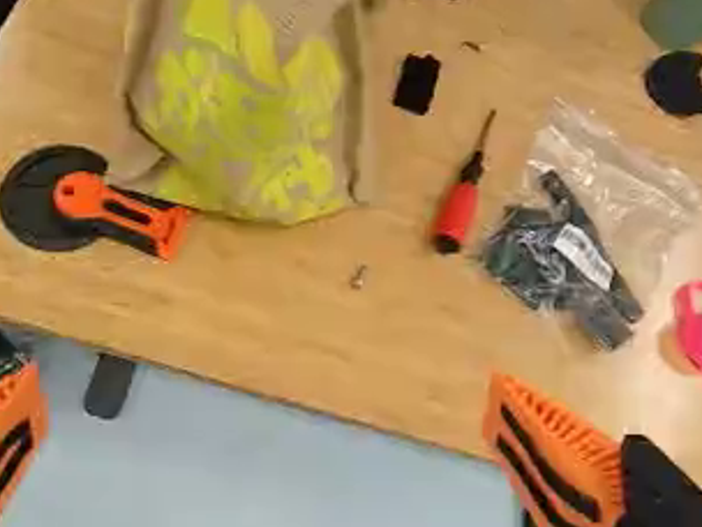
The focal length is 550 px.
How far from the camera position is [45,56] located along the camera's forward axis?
44.0cm

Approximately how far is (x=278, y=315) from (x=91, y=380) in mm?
678

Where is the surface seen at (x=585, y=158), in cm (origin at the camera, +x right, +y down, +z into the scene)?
(21.3, -9.8, 55.8)

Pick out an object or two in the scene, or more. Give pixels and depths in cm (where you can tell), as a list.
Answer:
- tabletop (266, 294): 42.1 cm
- burlap bag (252, 26)
- red screwdriver (460, 193): 48.4 cm

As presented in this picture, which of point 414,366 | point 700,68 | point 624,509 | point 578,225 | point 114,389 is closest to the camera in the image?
point 624,509

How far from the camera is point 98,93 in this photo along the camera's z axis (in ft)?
1.451

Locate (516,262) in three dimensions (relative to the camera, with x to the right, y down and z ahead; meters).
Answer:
(0.130, -0.001, 0.479)

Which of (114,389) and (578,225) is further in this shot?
(114,389)

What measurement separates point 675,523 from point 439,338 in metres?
0.356

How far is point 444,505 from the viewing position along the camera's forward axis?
41.63 inches

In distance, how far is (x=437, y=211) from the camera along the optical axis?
0.495 meters

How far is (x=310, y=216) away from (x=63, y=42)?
0.268 m

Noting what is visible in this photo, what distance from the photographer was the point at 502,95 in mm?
568

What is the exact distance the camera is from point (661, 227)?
55.4cm

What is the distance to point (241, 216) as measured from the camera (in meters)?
0.402

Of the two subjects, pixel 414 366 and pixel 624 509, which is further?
pixel 414 366

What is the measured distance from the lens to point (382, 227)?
1.553ft

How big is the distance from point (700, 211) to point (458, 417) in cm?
33.1
